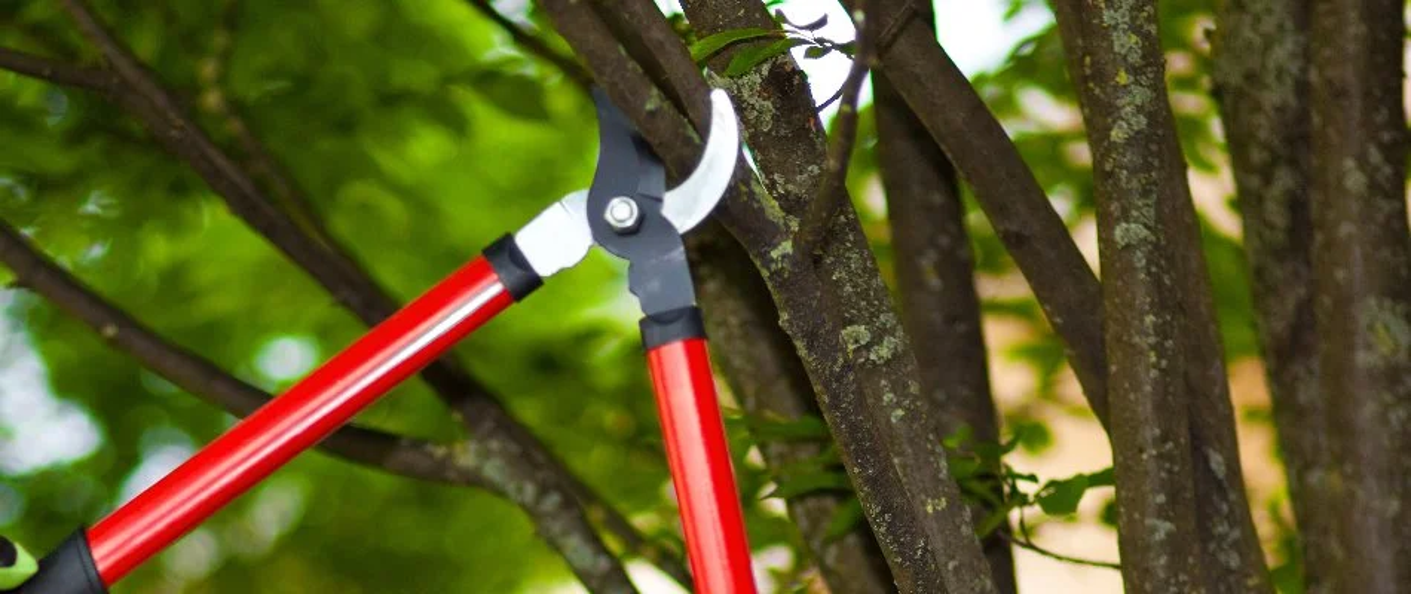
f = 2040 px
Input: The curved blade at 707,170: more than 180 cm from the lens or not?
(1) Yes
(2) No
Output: 2
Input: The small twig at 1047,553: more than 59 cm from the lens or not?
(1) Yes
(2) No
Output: 1
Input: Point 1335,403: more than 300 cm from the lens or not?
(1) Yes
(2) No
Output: 2
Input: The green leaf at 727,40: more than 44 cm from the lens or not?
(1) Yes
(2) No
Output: 1
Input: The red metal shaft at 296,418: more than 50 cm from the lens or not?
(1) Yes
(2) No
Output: 1
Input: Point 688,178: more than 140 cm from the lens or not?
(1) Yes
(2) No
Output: 2
